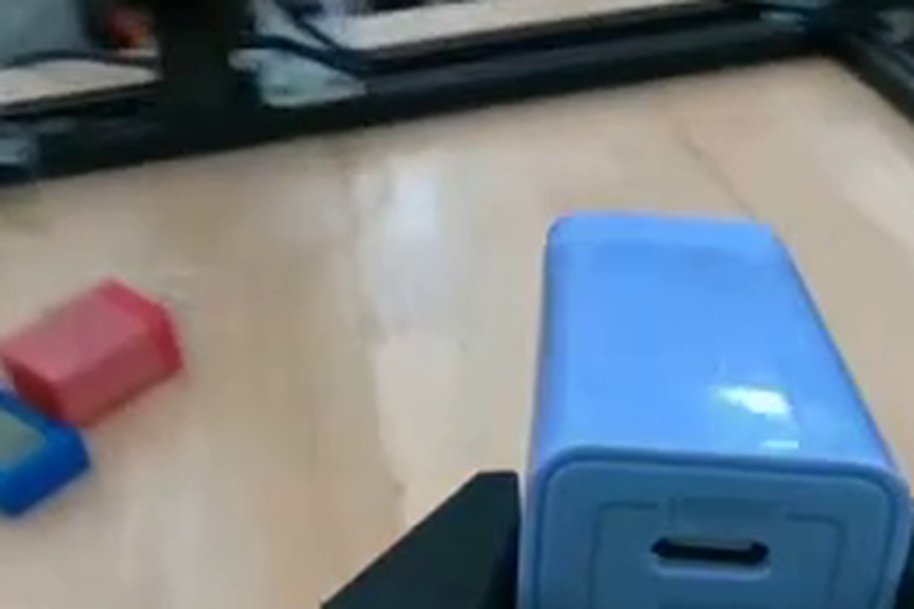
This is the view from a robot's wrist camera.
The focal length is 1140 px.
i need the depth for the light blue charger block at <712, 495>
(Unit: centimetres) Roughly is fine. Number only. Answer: 8
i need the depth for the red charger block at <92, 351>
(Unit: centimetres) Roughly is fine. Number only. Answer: 43
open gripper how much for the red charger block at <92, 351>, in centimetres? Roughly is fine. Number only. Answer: 6
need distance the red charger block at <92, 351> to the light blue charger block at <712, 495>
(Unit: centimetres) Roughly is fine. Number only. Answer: 40
